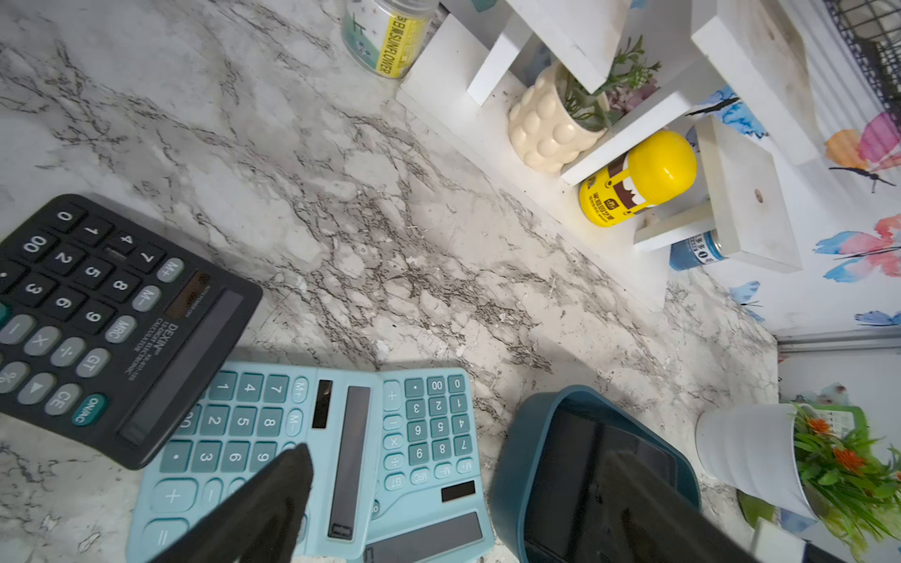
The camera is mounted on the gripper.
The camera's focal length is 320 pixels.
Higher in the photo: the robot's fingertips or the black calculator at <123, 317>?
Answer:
The black calculator at <123, 317>
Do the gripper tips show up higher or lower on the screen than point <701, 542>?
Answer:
Higher
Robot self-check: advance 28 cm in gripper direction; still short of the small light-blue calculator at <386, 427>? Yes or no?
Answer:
No
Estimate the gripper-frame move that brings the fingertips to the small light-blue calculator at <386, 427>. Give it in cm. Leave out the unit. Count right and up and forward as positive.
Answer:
[-5.7, -13.1, 12.6]
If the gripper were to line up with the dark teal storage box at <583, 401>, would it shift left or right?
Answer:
right
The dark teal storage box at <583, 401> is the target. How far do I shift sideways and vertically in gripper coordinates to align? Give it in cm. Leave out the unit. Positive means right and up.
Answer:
[13.1, -15.4]
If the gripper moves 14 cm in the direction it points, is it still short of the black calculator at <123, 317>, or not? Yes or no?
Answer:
No
